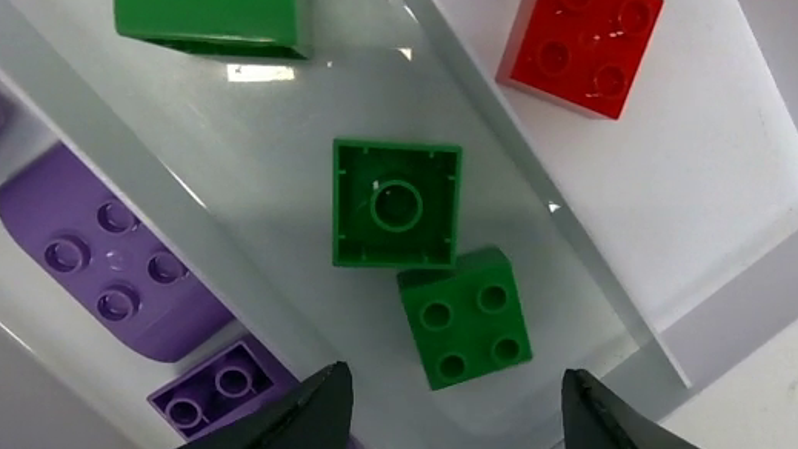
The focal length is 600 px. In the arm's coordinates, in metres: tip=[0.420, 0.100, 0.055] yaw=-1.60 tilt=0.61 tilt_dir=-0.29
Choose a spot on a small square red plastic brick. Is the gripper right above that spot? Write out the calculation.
Small square red plastic brick: at (585, 22)
Spot straight below the gripper: (446, 349)
Gap right in the image ≈ 0.036 m
Gap up in the image ≈ 0.085 m
Image right, in the arm's axes = (cos(yaw), sin(yaw)) = (cos(-1.60), sin(-1.60)) = (-0.029, -1.000)
Image up, in the arm's axes = (-sin(yaw), cos(yaw)) = (1.000, -0.029)
Move = gap right * image right + gap up * image up = 0.036 * (-0.029, -1.000) + 0.085 * (1.000, -0.029) = (0.084, -0.038) m
Goal = tip + move = (0.420, 0.100) + (0.084, -0.038) = (0.504, 0.062) m
Length of the move = sqrt(0.084^2 + (-0.038)^2) = 0.092 m
Lined up (within 0.02 m)? 0.092 >= 0.02, so no
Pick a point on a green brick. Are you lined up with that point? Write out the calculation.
Green brick: at (466, 317)
Spot straight below the gripper: (446, 349)
Gap right in the image ≈ 0.006 m
Gap up in the image ≈ 0.009 m
Image right, in the arm's axes = (cos(yaw), sin(yaw)) = (cos(-1.60), sin(-1.60)) = (-0.029, -1.000)
Image up, in the arm's axes = (-sin(yaw), cos(yaw)) = (1.000, -0.029)
Move = gap right * image right + gap up * image up = 0.006 * (-0.029, -1.000) + 0.009 * (1.000, -0.029) = (0.009, -0.006) m
Goal = tip + move = (0.420, 0.100) + (0.009, -0.006) = (0.429, 0.094) m
Length of the move = sqrt(0.009^2 + (-0.006)^2) = 0.011 m
Lined up (within 0.02 m)? 0.011 < 0.02, so yes
